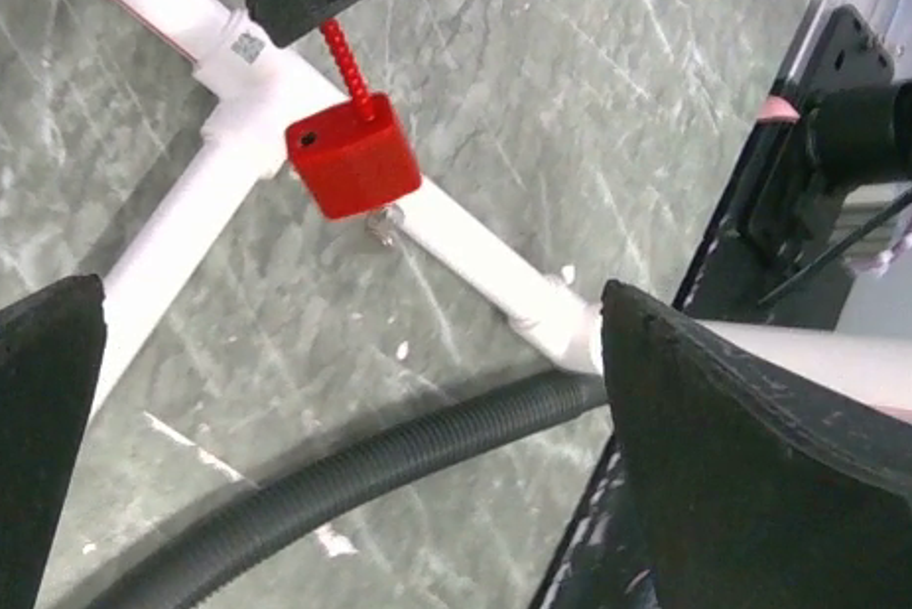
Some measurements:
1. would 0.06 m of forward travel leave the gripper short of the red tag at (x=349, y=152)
yes
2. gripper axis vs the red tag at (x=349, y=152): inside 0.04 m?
no
